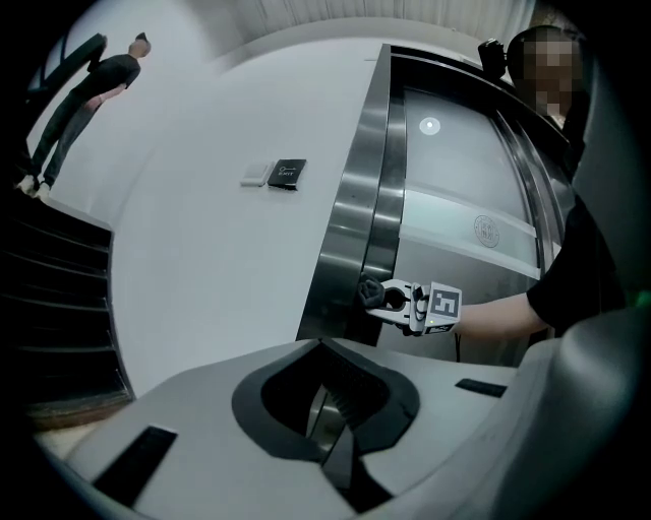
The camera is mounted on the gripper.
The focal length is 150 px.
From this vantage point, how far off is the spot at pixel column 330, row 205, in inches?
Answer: Around 12.6 in.
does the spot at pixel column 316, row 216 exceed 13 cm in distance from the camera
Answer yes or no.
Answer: Yes.
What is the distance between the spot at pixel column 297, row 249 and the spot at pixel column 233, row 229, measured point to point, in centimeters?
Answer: ~19.3 cm
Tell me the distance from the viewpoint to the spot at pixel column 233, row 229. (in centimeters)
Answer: It's 35.7 cm away.
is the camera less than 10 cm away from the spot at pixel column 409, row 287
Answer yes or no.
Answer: No.
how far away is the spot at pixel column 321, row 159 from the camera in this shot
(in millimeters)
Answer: It's 354 mm away.
